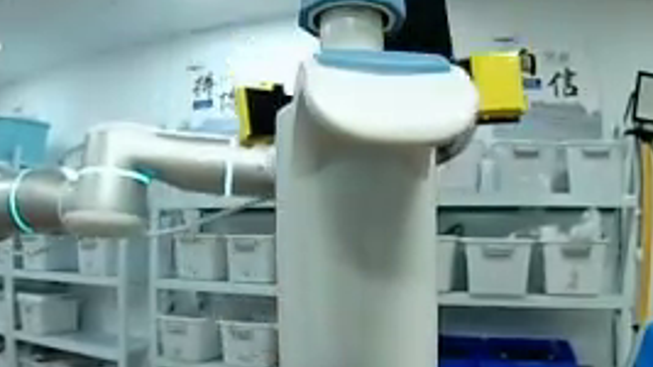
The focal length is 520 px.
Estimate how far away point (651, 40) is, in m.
2.40
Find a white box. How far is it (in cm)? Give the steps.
Pixel: (495, 260)
Opposite edges: (468, 266), (529, 266)
Size in the image = 529 - 468 = 61 px
Physical size ≈ 25.1 cm
Depth = focal length · physical size / size in the image = 520 · 25.1 / 61 = 214.0 cm
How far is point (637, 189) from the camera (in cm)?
199.1
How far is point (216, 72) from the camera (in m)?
3.10
